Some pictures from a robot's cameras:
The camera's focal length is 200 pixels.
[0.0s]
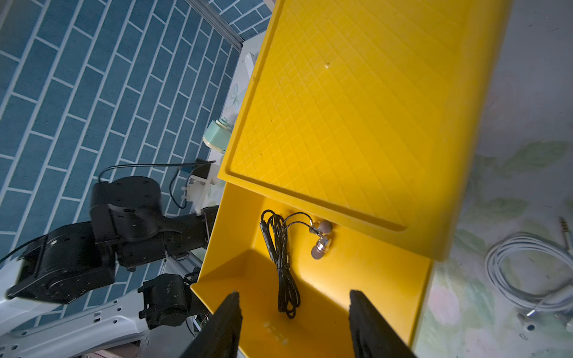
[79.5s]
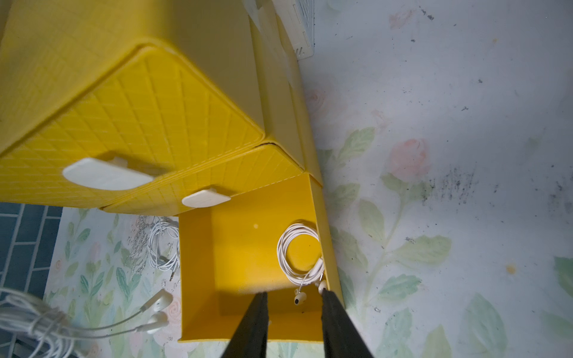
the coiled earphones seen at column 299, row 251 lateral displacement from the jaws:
right: 1.2 cm
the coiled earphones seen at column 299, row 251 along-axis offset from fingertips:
13.4 cm
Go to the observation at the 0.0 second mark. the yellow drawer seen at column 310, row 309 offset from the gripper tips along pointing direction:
5.5 cm
